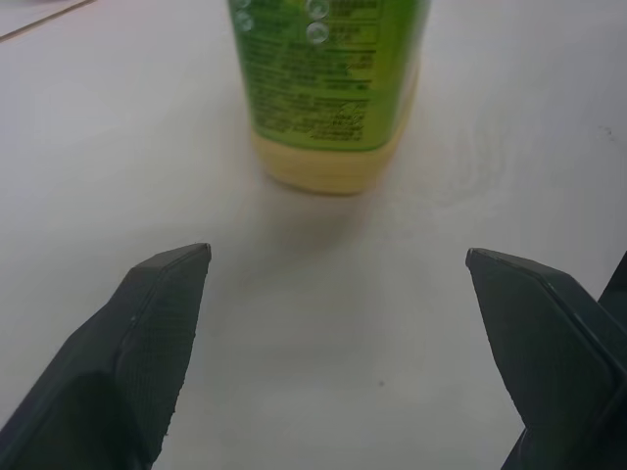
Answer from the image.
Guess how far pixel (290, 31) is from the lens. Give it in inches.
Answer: Roughly 4.1in from the viewpoint.
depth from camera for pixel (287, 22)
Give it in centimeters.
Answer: Approximately 10.3cm.
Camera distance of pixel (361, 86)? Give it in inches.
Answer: Somewhere near 4.6in.
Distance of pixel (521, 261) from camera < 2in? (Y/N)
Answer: N.
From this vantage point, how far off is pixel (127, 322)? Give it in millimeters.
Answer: Maybe 61mm.
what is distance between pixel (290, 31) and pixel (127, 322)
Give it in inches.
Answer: roughly 3.3in
